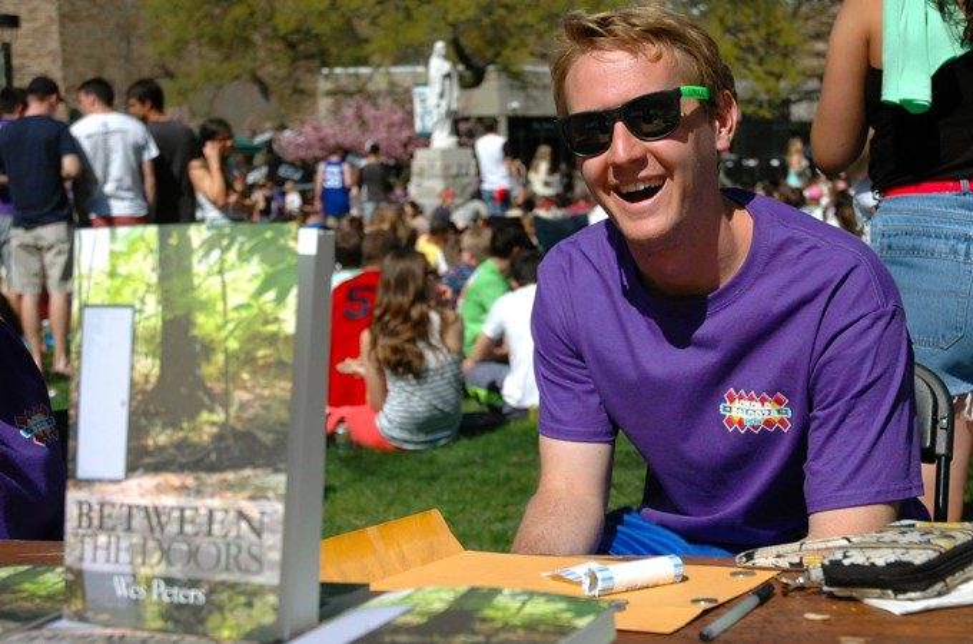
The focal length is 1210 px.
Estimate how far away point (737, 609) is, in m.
1.325
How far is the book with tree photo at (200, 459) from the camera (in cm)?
111.9
